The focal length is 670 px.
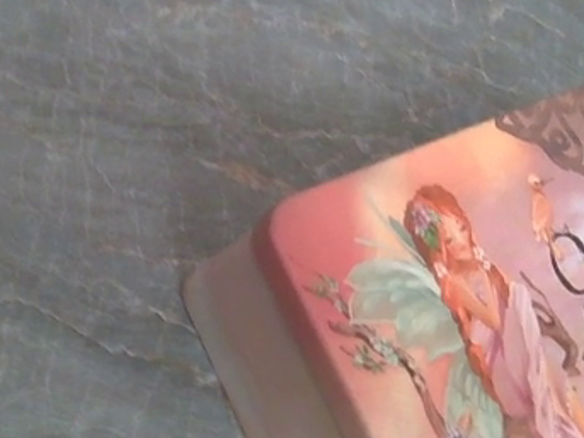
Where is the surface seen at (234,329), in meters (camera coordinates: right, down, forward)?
(-0.023, 0.044, 0.264)

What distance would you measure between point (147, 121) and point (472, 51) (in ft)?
0.806

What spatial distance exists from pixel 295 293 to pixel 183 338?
8.2 cm

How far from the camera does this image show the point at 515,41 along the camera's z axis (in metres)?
0.491

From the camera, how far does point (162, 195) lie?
302mm

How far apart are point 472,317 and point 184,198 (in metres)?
0.135

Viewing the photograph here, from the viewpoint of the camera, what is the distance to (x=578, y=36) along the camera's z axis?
0.536m

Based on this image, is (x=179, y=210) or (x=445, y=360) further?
(x=179, y=210)

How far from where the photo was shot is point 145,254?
0.943ft

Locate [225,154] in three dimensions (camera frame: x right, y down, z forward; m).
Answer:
(-0.033, -0.032, 0.329)

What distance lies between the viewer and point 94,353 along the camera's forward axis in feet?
0.854

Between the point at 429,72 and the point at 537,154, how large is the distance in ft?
0.455

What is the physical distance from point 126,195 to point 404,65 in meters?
0.207

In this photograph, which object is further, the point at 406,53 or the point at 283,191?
the point at 406,53

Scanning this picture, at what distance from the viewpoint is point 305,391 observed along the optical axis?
0.768 feet

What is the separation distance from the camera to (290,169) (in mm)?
346

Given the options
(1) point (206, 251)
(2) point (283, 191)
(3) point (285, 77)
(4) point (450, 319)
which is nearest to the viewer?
(4) point (450, 319)

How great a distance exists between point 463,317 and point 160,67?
0.602 feet

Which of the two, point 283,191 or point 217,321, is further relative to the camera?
point 283,191

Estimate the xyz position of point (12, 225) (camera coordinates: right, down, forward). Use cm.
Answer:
(-11.3, 0.3, 26.0)

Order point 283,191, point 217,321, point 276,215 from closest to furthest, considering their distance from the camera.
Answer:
point 276,215 → point 217,321 → point 283,191

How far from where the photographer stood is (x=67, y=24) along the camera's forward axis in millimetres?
307

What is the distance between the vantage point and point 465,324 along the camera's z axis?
0.825ft
